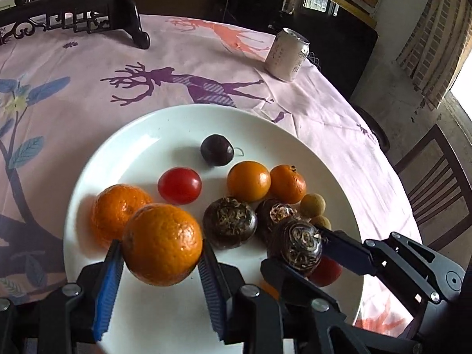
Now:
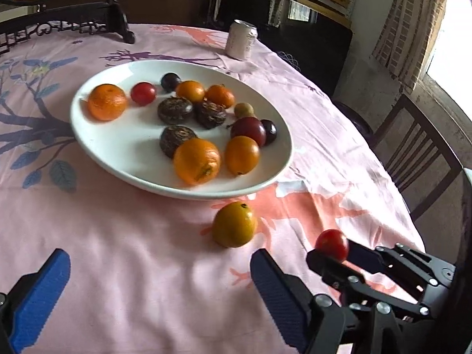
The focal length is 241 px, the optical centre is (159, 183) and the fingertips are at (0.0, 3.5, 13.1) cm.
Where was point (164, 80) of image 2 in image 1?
[207, 147]
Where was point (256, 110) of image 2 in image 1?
[328, 207]
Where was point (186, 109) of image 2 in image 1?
[249, 227]
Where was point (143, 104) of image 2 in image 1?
[180, 203]
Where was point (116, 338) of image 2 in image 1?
out of view
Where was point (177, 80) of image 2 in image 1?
[227, 149]
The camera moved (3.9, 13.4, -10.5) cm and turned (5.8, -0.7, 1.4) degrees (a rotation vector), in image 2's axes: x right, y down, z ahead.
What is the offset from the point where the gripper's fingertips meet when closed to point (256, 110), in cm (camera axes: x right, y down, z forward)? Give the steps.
Match in image 1: (328, 207)
Lens distortion: too large to triangulate
Estimated depth ≈ 30.2 cm
Right of the camera ≈ 13.4 cm
Down from the camera ≈ -10.0 cm
From the fingertips = (right, down, depth) - fingertips = (13.4, -10.0, 30.2) - (0.0, 3.5, 13.1) = (13.4, -13.5, 17.1) cm
Would the fingertips close on that exact spot? no
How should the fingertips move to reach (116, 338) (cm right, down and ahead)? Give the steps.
Match in image 1: out of view, so can't triangulate
Estimated depth ≈ 13.7 cm
Right of the camera ≈ -2.9 cm
Down from the camera ≈ 10.5 cm
From the fingertips = (right, down, depth) - fingertips = (-2.9, 10.5, 13.7) - (0.0, 3.5, 13.1) = (-2.9, 7.0, 0.6) cm
Would the fingertips close on that exact spot? no
